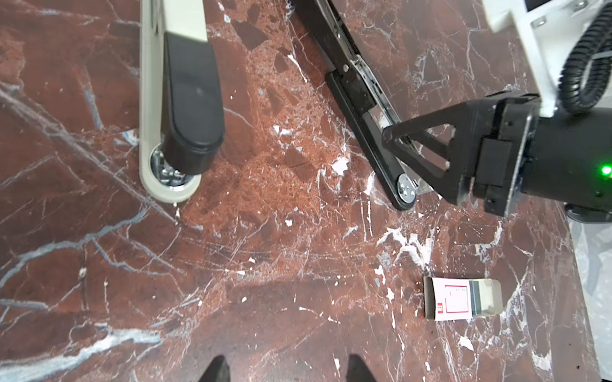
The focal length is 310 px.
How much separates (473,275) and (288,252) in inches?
10.52

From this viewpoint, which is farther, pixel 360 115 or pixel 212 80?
pixel 360 115

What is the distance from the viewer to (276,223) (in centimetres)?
23.7

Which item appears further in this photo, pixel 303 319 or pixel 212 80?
pixel 303 319

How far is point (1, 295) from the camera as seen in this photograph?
0.139 meters

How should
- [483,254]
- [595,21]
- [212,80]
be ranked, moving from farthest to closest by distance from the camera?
[483,254], [595,21], [212,80]

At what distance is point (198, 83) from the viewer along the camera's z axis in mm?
151

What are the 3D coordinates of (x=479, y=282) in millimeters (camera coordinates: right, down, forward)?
(202, 101, 370)

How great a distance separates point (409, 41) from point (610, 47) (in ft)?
0.773

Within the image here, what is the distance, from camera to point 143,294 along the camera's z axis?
17.5 cm

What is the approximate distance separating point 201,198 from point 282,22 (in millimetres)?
171

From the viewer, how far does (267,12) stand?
0.271m

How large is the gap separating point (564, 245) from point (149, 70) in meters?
0.696

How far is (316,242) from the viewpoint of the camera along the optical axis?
25.6cm

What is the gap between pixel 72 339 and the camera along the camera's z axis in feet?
0.497

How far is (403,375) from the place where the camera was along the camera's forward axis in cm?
28.7

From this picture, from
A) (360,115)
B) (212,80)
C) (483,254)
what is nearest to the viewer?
(212,80)

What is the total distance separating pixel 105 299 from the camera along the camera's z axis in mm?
163

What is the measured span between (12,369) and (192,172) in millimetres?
123

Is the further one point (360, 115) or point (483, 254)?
point (483, 254)

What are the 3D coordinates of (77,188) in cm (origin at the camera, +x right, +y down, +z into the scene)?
(-12.9, -0.1, 16.5)

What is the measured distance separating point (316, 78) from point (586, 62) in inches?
7.28

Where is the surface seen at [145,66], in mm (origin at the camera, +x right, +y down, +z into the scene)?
(-106, -76, 196)
